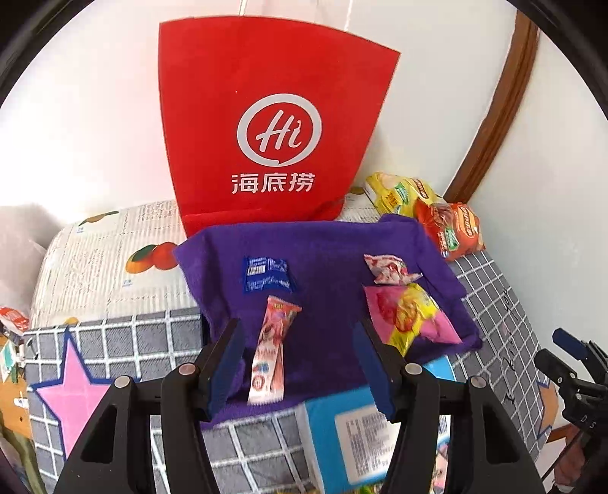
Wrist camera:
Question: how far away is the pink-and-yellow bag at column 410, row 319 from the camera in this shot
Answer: Maybe 22 centimeters.

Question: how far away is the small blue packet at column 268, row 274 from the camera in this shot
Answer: Maybe 26 centimeters.

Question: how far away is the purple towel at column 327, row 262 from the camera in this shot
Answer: Maybe 30 centimeters.

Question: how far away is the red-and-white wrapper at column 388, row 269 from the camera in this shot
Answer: Maybe 29 centimeters.

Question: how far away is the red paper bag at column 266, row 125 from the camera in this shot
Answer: Maybe 19 centimeters.

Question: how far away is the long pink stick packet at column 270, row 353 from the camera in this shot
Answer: Maybe 19 centimeters.

